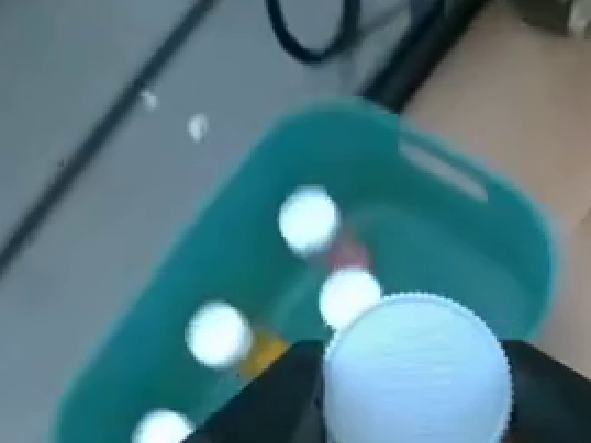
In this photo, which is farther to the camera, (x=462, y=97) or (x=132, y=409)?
(x=462, y=97)

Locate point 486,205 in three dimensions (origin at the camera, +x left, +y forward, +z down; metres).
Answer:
(-0.079, 0.288, -0.007)

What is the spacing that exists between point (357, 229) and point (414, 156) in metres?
0.070

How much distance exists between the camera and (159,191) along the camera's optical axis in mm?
1566

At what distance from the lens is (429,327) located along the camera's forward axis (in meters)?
0.094

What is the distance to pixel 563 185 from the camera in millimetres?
331

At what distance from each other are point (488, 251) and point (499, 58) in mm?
114

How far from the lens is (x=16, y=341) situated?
62.11 inches

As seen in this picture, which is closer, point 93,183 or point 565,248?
point 565,248

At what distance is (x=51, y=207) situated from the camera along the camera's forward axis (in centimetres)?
168.7

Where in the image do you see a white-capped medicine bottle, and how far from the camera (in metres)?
[414,384], 0.091 metres

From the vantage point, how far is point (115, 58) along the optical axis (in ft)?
5.869

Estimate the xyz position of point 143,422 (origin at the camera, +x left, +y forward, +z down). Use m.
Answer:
(0.066, 0.317, 0.089)

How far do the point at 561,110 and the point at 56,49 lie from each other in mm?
1766

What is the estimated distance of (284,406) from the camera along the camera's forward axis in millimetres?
81

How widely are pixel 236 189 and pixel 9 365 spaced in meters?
1.412

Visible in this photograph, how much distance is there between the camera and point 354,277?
0.940 feet

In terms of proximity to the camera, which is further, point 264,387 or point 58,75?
point 58,75
